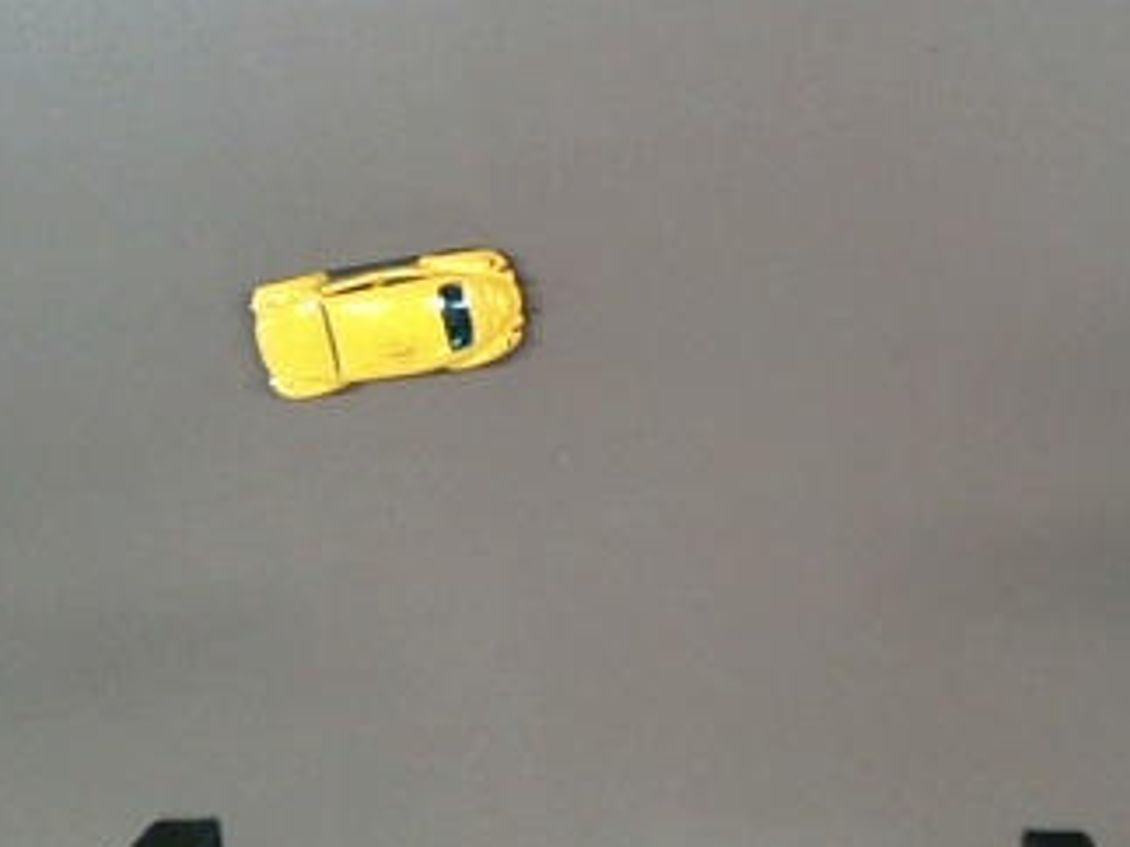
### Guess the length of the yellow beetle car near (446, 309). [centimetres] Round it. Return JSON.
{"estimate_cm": 11}

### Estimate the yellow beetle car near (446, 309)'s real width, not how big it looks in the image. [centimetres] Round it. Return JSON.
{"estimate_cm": 4}

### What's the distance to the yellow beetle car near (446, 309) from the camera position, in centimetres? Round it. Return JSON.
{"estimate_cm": 52}

